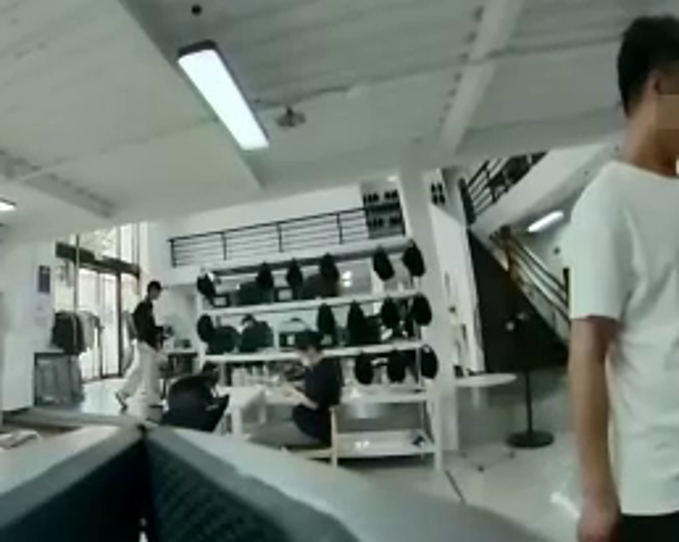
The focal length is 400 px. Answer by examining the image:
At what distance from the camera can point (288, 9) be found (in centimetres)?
198.9

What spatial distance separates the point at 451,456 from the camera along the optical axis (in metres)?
3.619

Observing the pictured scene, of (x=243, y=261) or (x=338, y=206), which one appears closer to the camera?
(x=243, y=261)

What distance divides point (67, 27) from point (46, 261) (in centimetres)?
344.6

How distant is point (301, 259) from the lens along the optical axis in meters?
3.594

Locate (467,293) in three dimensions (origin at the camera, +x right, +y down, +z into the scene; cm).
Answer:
(158.7, 28.1, 532.2)

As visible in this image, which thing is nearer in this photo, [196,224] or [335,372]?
[335,372]

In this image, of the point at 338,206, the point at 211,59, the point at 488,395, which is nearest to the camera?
the point at 211,59

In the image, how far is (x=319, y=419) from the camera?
2.788 metres

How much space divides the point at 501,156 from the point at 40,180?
4607 millimetres

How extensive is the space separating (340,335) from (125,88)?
2.648 meters

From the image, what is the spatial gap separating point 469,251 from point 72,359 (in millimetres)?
5151

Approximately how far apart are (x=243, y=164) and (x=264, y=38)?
54.37 inches

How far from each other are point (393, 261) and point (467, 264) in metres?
2.064

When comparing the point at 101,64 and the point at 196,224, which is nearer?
the point at 101,64

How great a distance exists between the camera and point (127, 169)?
3.338 meters

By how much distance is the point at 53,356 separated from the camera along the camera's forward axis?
3974 mm

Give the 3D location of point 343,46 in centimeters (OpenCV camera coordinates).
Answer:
(11.6, -142.5, 244.2)

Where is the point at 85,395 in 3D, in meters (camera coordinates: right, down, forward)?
(-2.940, 1.659, 4.087)

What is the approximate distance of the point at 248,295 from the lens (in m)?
3.635

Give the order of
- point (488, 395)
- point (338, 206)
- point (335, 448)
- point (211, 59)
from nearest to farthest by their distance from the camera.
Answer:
1. point (211, 59)
2. point (335, 448)
3. point (488, 395)
4. point (338, 206)

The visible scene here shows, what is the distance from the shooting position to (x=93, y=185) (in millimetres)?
3490

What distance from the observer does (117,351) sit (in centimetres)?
421.0
